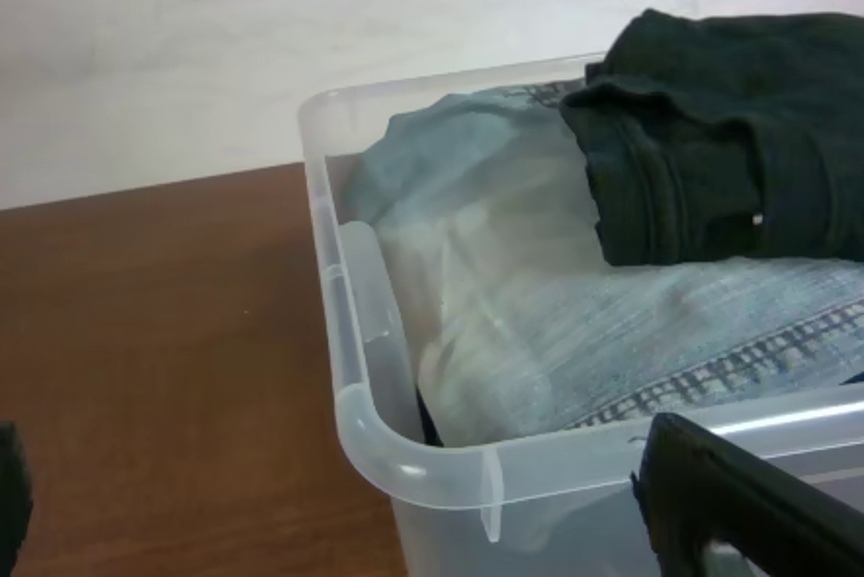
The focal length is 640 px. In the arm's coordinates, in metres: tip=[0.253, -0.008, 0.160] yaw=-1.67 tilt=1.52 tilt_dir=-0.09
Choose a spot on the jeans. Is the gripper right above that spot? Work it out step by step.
Jeans: at (632, 292)
Going straight down, the gripper lands: below the image
Error right in the image ~ 0.090 m
Error up in the image ~ 0.104 m
Image right, in the arm's axes = (cos(yaw), sin(yaw)) = (cos(-1.67), sin(-1.67)) = (-0.099, -0.995)
Image up, in the arm's axes = (-sin(yaw), cos(yaw)) = (0.995, -0.099)
Move = error right * image right + error up * image up = 0.090 * (-0.099, -0.995) + 0.104 * (0.995, -0.099) = (0.095, -0.100) m
New position = tip + move = (0.253, -0.008) + (0.095, -0.100) = (0.348, -0.108) m
Length of the move = sqrt(0.095**2 + (-0.100)**2) = 0.138 m
Lined up (within 0.02 m)? 0.138 >= 0.02, so no
